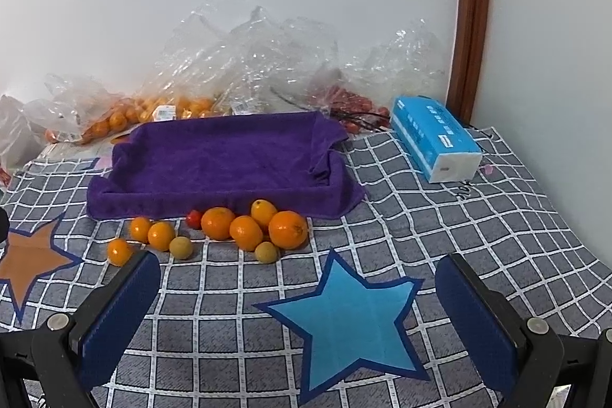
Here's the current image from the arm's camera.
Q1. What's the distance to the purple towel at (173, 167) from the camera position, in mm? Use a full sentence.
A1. The z-distance from the camera to the purple towel at (173, 167) is 489mm.

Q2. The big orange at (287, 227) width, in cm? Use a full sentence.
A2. The span of the big orange at (287, 227) from edge to edge is 4.3cm.

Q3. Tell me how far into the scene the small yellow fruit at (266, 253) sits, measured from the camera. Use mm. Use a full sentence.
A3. The distance from the camera to the small yellow fruit at (266, 253) is 340mm.

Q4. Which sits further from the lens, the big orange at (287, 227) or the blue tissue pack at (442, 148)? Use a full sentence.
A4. Looking at the blue tissue pack at (442, 148) and the big orange at (287, 227), the one further back is the blue tissue pack.

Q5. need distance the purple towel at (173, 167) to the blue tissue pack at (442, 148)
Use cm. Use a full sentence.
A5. The blue tissue pack at (442, 148) lies at a distance from the purple towel at (173, 167) of about 40.2cm.

